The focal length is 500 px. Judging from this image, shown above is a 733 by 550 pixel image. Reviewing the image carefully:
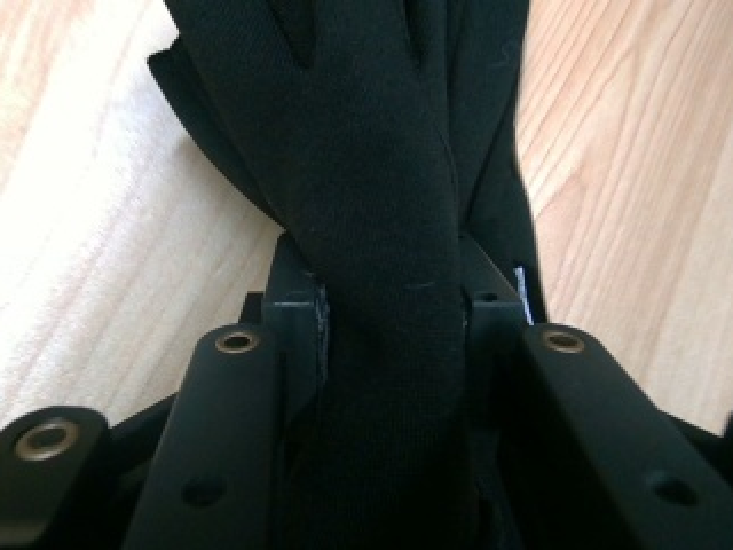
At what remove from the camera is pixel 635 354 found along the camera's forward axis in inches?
5.46

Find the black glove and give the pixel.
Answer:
(372, 173)

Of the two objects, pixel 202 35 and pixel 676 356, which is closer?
pixel 202 35

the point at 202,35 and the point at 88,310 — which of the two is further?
the point at 88,310

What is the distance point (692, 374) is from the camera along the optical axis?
141 mm

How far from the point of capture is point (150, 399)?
0.11m

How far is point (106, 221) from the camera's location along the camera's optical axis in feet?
0.38

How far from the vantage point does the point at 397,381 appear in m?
0.08

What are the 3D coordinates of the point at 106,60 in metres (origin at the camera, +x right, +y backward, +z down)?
(-0.067, -0.123, -0.055)

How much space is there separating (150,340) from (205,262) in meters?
0.02

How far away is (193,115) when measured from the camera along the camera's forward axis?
10.7cm

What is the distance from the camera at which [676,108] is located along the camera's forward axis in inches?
6.43

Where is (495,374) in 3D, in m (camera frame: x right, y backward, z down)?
(0.022, -0.087, 0.017)

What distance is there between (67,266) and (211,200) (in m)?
0.04

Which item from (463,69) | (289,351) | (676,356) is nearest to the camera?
(289,351)

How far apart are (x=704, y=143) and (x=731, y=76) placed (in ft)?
0.10

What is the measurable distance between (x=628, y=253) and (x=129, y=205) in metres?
0.14

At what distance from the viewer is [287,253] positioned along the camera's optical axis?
0.322ft
